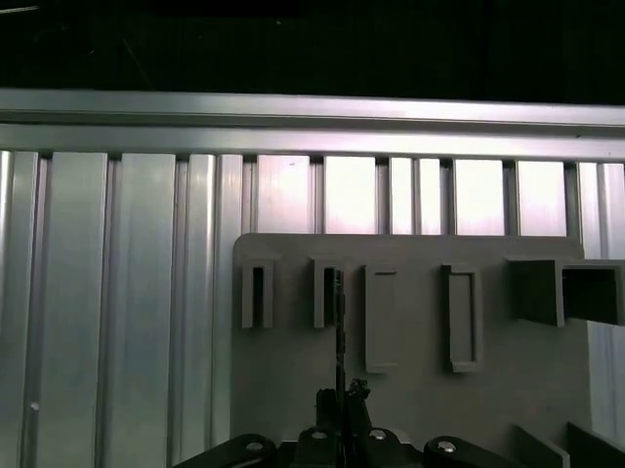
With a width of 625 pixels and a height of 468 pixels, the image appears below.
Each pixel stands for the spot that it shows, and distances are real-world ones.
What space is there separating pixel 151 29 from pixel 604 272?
116.1 cm

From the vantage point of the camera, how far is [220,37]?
1030mm

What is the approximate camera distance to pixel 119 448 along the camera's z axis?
0.214m

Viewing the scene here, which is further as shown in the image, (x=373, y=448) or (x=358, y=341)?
(x=358, y=341)

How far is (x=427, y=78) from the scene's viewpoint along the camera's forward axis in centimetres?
105.7

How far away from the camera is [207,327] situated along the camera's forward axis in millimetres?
220

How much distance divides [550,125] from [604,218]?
6.8 cm

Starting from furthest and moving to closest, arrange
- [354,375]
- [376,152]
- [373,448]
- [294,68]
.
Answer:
[294,68] → [376,152] → [354,375] → [373,448]

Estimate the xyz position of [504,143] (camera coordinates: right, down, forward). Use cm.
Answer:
(11.9, -5.9, 23.8)

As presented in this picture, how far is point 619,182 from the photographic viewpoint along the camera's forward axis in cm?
24.1

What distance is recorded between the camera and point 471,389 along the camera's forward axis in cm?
22.0

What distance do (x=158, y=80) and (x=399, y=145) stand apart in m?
0.974

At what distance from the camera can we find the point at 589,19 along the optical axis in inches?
44.11

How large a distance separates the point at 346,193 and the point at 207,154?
3.37 inches

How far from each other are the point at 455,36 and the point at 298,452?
1225 millimetres

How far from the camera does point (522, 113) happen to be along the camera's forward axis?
0.240 metres

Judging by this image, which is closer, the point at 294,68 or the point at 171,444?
the point at 171,444

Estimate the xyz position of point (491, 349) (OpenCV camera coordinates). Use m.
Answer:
(0.104, 0.065, 0.222)

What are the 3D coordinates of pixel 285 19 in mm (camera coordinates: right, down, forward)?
(-73, -597, 1044)

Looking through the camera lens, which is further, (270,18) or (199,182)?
(270,18)

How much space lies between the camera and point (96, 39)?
101.1 centimetres

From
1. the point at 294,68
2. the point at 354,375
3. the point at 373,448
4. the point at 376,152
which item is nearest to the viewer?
the point at 373,448

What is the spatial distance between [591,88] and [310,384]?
1296 mm
